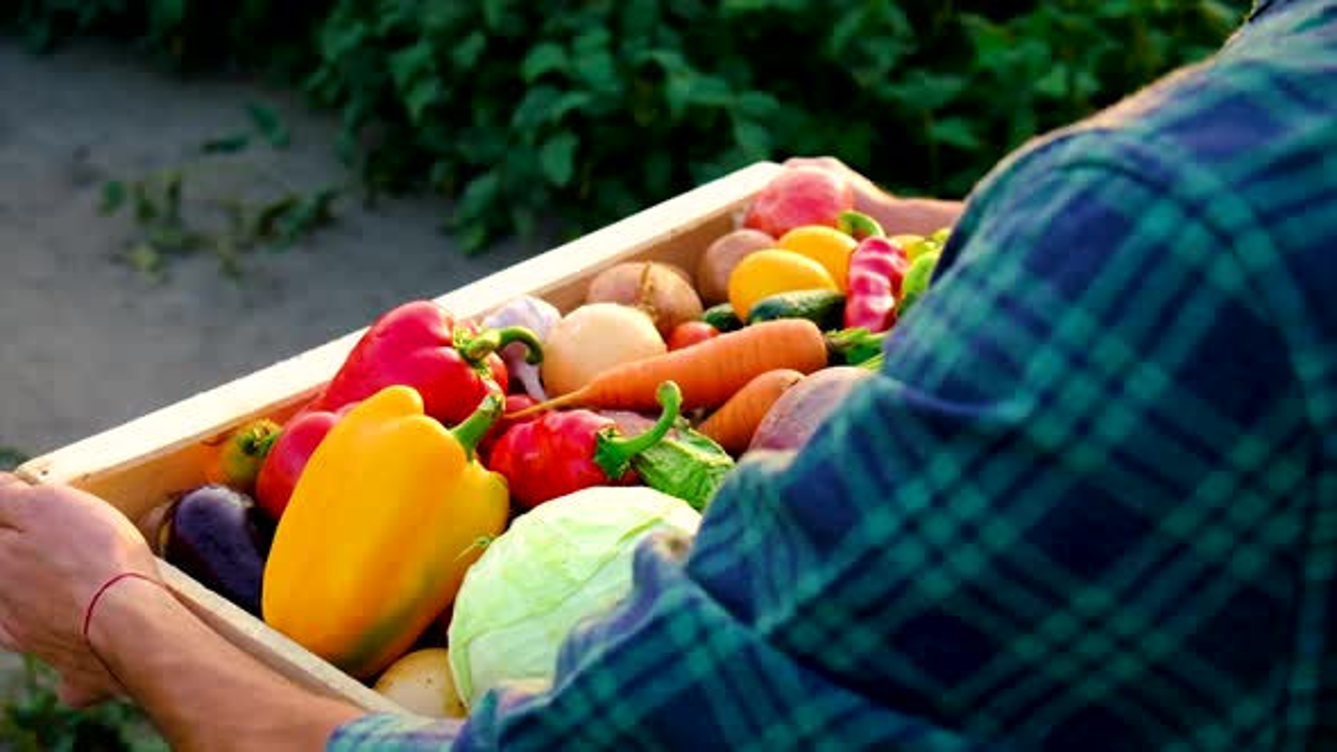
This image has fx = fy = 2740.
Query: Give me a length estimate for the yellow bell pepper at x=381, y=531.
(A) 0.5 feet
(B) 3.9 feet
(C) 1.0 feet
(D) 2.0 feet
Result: A
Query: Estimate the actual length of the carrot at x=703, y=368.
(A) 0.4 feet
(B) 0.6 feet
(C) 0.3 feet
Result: B
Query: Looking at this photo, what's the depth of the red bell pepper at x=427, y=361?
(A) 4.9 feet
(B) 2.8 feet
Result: A
